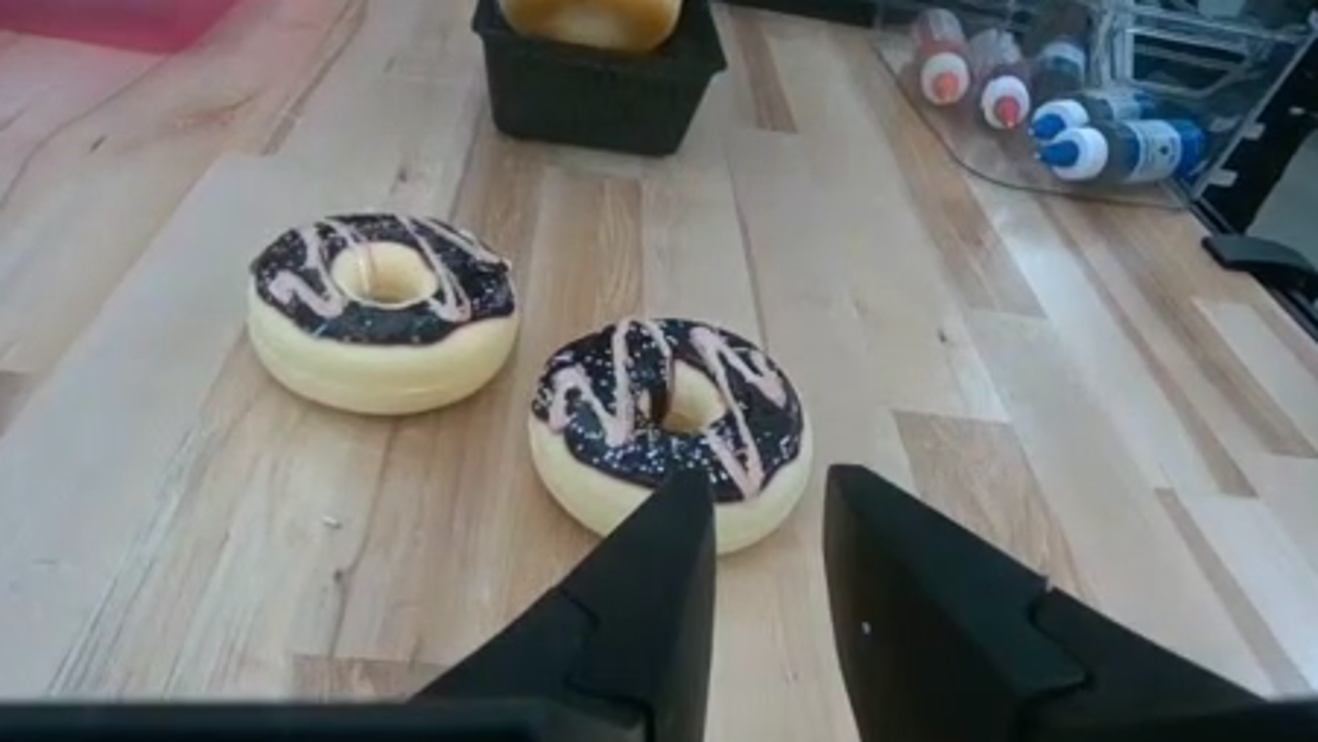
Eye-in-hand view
Operator: Compute the depth of the small black basket at 585,97 in camera coordinates.
Robot: About 43.1cm.
Operator: Could you tell me the width of the donut at 384,302?
Robot: About 7.7cm.
Operator: how far the donut at 384,302 from the small black basket at 585,97
Robot: About 17.3cm.
Operator: For this photo, is the bottle at 1117,153 or the donut at 384,302 closer to the camera?
Robot: The donut.
